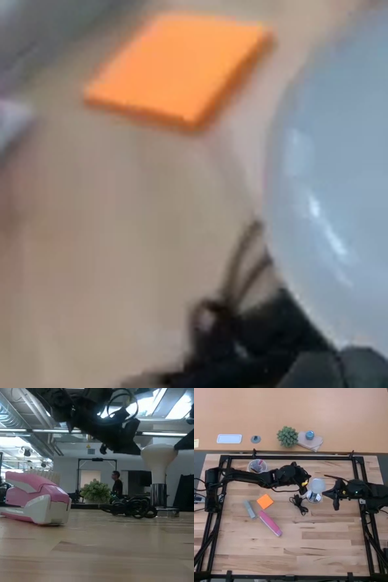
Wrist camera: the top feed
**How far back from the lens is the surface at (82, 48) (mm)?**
503

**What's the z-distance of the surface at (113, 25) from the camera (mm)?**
513

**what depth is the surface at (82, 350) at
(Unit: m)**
0.340

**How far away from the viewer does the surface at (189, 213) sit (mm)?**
377

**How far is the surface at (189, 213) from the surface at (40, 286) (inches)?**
2.8

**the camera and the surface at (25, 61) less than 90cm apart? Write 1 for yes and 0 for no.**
1

